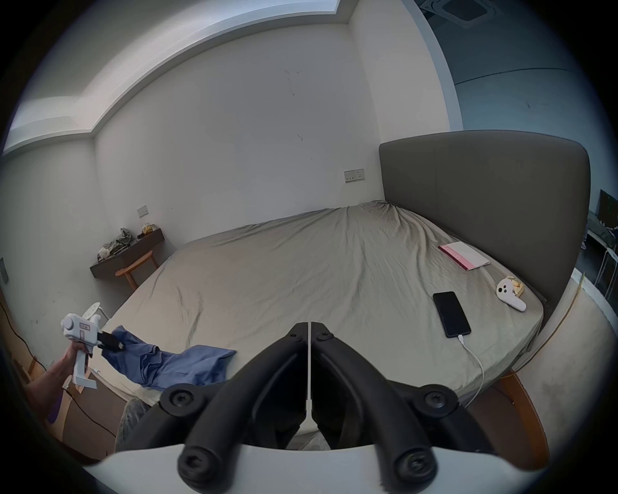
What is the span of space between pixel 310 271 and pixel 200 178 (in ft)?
4.483

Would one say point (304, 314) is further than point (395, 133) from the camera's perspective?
No

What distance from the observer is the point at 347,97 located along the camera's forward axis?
1157mm

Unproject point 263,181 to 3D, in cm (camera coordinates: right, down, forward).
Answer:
(-38.3, -55.1, 143.1)

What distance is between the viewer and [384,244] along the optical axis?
818mm

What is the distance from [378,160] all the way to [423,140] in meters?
0.668

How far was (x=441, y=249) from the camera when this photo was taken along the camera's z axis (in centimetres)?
65.9

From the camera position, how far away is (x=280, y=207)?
1530mm

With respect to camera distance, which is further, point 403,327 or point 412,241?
point 412,241

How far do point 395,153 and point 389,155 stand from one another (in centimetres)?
8.0

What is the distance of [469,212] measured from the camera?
580 mm

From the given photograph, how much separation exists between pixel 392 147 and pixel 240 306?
1.337 m

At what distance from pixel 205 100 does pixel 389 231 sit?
179.6 cm

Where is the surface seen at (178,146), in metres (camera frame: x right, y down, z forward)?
(-1.198, -0.920, 1.223)

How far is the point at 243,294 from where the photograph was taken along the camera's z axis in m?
0.677

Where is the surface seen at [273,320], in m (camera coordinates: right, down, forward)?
(-0.111, 0.227, 0.527)

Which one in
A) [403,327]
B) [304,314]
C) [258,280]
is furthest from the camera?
[258,280]

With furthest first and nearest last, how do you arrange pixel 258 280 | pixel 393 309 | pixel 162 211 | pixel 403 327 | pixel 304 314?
pixel 162 211, pixel 258 280, pixel 304 314, pixel 393 309, pixel 403 327

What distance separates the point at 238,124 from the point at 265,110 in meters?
0.254

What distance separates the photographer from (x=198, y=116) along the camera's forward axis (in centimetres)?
113.4

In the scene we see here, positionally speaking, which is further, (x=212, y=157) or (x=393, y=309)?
(x=212, y=157)

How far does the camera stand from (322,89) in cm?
112.3

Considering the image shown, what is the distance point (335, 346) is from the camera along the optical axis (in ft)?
0.256
